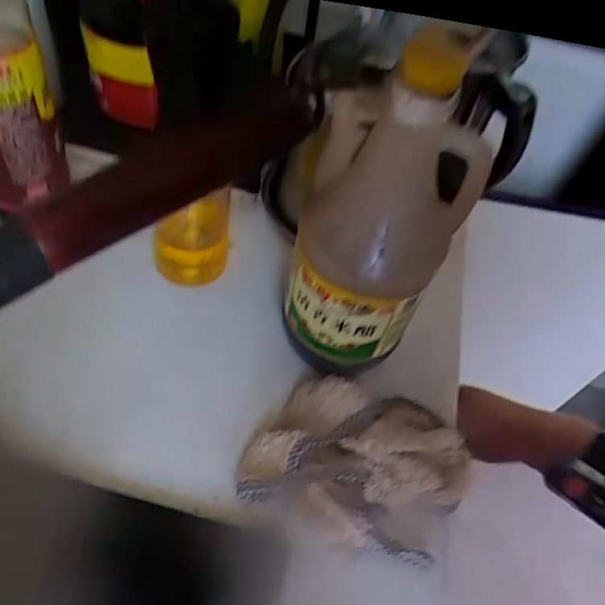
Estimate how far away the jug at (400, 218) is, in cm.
31.1
